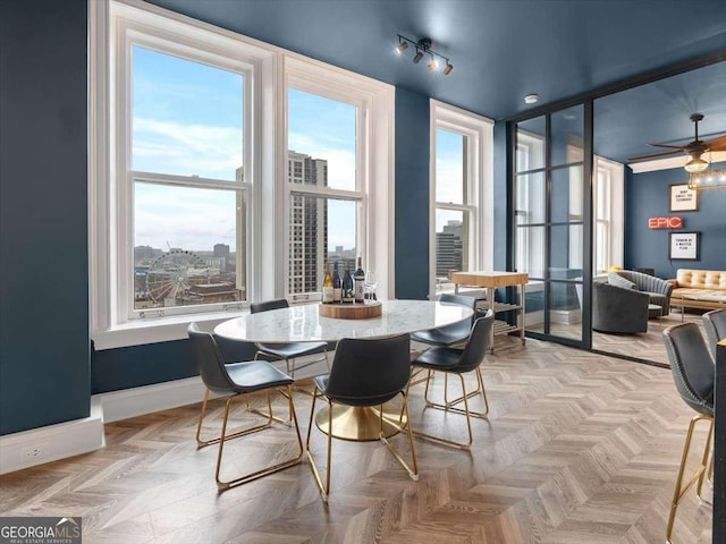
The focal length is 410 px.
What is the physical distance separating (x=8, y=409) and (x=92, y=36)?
2356mm

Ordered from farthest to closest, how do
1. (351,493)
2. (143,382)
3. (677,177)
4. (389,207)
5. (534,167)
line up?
(677,177)
(534,167)
(389,207)
(143,382)
(351,493)

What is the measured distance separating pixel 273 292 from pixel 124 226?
1.27 m

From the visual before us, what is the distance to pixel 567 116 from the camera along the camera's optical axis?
16.2 feet

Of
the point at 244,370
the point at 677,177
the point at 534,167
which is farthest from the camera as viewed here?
the point at 677,177

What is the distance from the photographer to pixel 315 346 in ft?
10.2

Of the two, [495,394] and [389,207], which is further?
[389,207]

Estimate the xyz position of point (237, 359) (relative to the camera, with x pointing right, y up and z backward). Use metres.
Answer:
(-1.06, -0.75, -3.51)

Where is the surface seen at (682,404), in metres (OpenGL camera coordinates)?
(2.50, -1.03, -3.23)

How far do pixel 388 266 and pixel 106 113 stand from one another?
9.23 feet

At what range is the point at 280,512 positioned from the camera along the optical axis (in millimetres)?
1891

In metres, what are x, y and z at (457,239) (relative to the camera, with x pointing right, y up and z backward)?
(1.27, 0.43, -5.55)

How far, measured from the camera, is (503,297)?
5621mm

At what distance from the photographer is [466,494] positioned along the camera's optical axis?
6.64ft

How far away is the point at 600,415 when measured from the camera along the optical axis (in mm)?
2990

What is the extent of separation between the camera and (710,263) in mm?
7586

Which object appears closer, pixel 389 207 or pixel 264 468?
pixel 264 468

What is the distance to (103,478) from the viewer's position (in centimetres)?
216

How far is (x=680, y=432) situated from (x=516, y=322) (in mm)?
2902

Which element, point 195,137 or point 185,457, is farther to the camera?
point 195,137

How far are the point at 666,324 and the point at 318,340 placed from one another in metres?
6.75

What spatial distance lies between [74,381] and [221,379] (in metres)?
1.05

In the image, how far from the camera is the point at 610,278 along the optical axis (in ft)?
22.4
